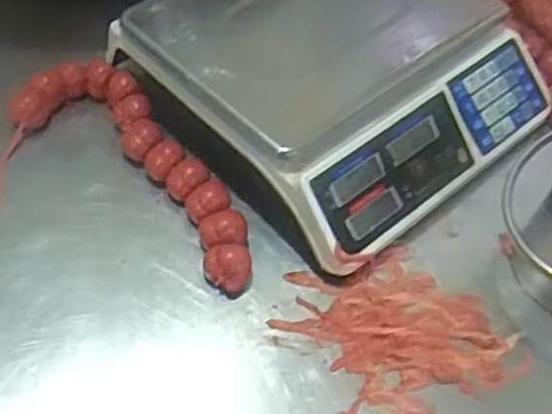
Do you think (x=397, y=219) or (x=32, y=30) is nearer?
(x=397, y=219)

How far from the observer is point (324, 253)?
573 millimetres

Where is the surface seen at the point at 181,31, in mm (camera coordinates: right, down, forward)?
(-87, -159, 620)

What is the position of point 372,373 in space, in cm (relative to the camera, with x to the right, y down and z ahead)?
(7.7, 13.6, 55.6)

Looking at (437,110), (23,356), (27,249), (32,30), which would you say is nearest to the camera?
(23,356)

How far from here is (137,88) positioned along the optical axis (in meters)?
0.65

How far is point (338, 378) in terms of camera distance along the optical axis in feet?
1.80

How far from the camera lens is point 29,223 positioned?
1.943 feet

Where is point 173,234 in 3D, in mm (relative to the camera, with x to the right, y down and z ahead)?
(-93, 25, 601)

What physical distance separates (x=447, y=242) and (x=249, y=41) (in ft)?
0.86

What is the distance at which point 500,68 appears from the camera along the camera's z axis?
711 mm

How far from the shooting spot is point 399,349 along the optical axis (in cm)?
57.0

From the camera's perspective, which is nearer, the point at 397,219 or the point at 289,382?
the point at 289,382

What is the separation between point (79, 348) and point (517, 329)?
14.77 inches

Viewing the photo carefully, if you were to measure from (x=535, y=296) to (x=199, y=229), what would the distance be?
0.31 meters

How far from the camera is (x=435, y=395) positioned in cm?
55.5

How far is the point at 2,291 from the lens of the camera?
0.55 metres

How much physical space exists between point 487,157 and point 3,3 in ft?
1.88

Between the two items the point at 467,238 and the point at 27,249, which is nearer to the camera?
the point at 27,249

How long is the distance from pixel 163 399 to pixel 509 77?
1.512 feet

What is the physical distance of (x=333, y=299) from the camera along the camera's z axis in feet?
1.94

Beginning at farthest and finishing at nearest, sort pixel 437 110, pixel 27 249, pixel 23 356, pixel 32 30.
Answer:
pixel 32 30 → pixel 437 110 → pixel 27 249 → pixel 23 356

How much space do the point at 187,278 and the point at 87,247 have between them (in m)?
0.10
